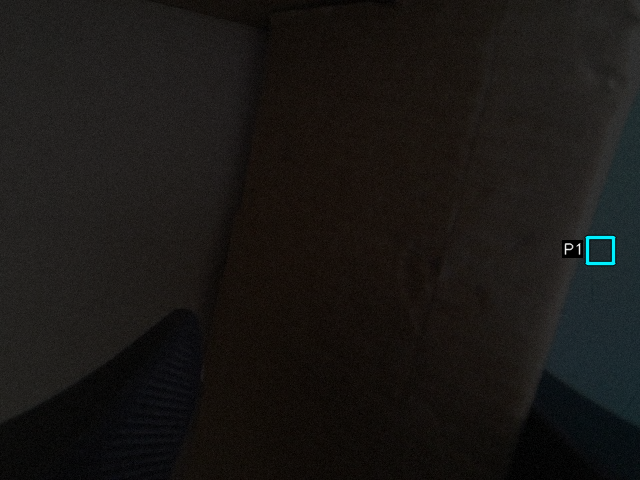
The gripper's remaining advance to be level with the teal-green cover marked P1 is 8 centimetres.
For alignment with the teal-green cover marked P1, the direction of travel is right.
